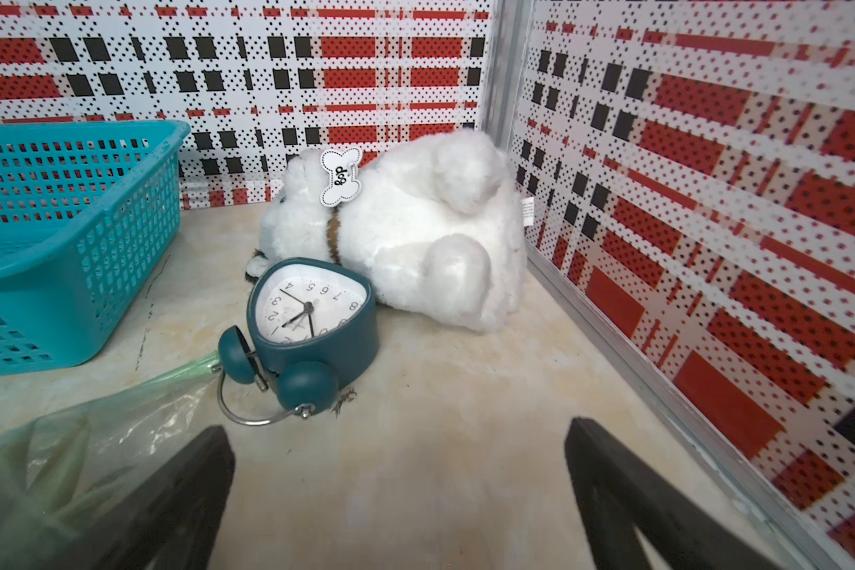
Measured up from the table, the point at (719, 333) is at 0.020 m.
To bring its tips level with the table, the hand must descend 0.118 m.
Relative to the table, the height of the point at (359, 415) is 0.000 m.
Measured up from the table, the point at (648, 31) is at 0.198 m.
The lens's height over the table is 0.213 m.
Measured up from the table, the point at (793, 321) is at 0.058 m.
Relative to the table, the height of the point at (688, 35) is 0.198 m.
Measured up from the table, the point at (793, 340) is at 0.048 m.
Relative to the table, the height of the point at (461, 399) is 0.000 m.
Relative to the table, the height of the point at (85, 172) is 0.061 m.
